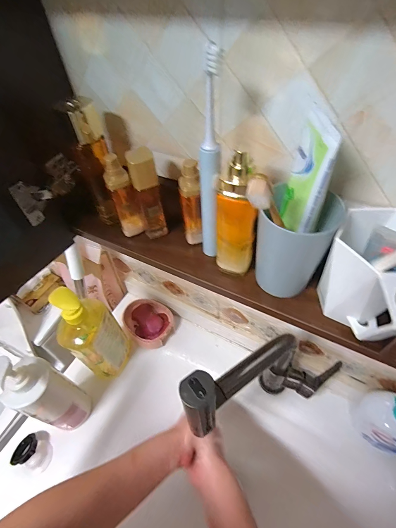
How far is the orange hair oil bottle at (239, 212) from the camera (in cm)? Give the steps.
Opposite edges: (236, 150), (236, 275)
Physical size parallel to the image plane ≈ 13.3 cm
Size in the image = 275 - 150 = 125 px
Focal length ≈ 280 px
Distance from the camera = focal length · physical size / size in the image = 280 · 13.3 / 125 = 29.8 cm
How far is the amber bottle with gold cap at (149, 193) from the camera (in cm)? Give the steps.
Opposite edges: (137, 147), (158, 238)
Physical size parallel to the image plane ≈ 11.9 cm
Size in the image = √((158 - 137)² + (238 - 147)²) = 93 px
Distance from the camera = focal length · physical size / size in the image = 280 · 11.9 / 93 = 35.8 cm
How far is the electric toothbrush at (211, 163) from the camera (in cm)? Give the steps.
Opposite edges: (211, 42), (209, 257)
Physical size parallel to the image plane ≈ 21.4 cm
Size in the image = √((211 - 209)² + (257 - 42)²) = 215 px
Distance from the camera = focal length · physical size / size in the image = 280 · 21.4 / 215 = 27.9 cm
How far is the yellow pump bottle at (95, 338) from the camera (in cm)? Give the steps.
Opposite edges: (48, 296), (127, 362)
Physical size parallel to the image plane ≈ 19.3 cm
Size in the image = √((127 - 48)² + (362 - 296)²) = 103 px
Distance from the camera = focal length · physical size / size in the image = 280 · 19.3 / 103 = 52.5 cm
